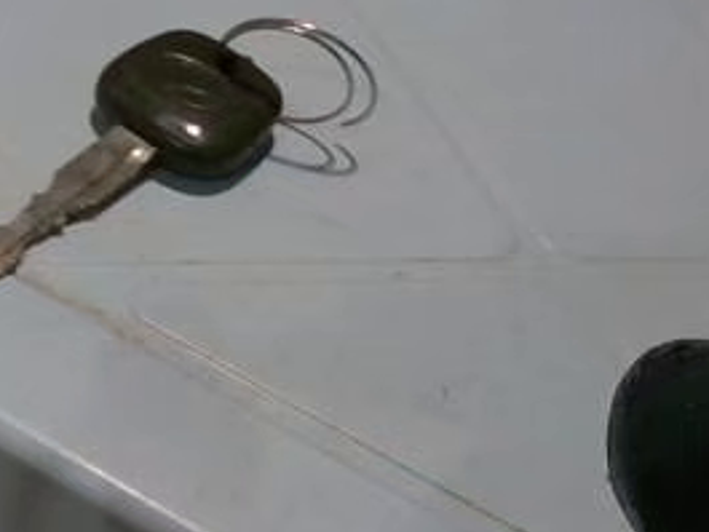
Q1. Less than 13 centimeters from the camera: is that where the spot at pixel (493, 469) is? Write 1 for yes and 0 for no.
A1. 0

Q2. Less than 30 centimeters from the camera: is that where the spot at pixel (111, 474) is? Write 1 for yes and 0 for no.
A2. 1

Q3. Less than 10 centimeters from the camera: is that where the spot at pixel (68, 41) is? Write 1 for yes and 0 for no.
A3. 0

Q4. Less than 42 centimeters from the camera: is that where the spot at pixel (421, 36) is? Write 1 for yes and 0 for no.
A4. 1

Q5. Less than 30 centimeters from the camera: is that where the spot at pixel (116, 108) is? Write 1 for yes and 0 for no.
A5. 1

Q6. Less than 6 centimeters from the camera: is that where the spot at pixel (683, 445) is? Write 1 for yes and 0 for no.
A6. 0

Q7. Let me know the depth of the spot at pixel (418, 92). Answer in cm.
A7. approximately 25.6 centimeters

